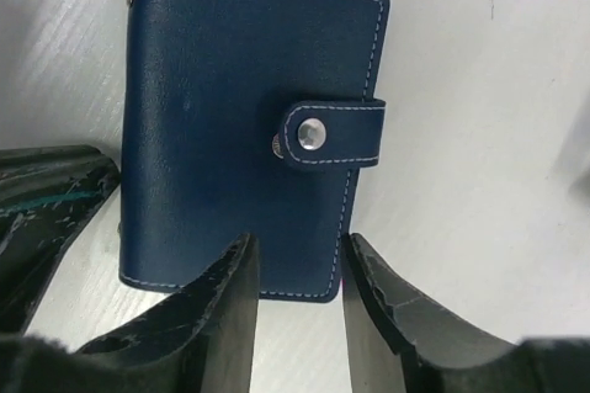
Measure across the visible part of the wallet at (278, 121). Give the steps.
Actual size ≈ 8.0 cm
Edges: (125, 115), (382, 126)
Size in pixels = sqrt((382 - 125)^2 + (126 - 115)^2) = 257 px
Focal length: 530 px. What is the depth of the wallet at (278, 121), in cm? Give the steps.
Depth = focal length * actual size / size in pixels = 530 * 8.0 / 257 = 16.5 cm
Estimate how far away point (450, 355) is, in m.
0.069
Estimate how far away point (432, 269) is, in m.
0.218
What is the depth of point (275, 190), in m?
0.170
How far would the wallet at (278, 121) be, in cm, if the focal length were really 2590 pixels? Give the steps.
Depth = focal length * actual size / size in pixels = 2590 * 8.0 / 257 = 80.6 cm
